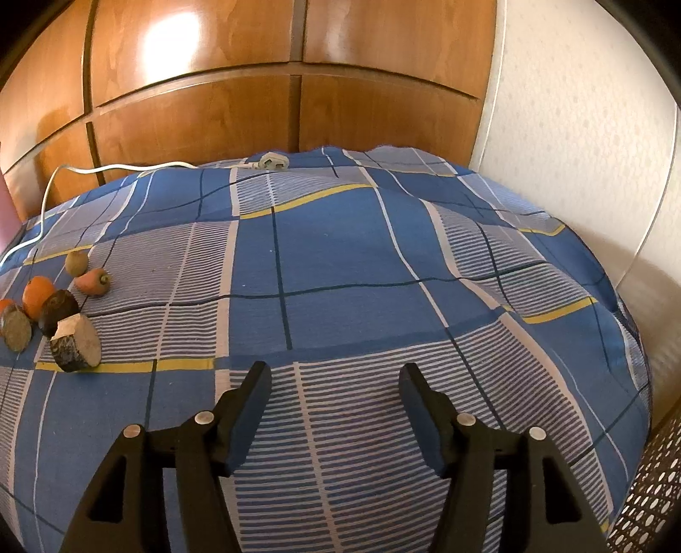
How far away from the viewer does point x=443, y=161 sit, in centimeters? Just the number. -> 40.3
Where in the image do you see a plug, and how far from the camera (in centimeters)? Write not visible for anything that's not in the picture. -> x=273, y=162, 29.6 centimeters
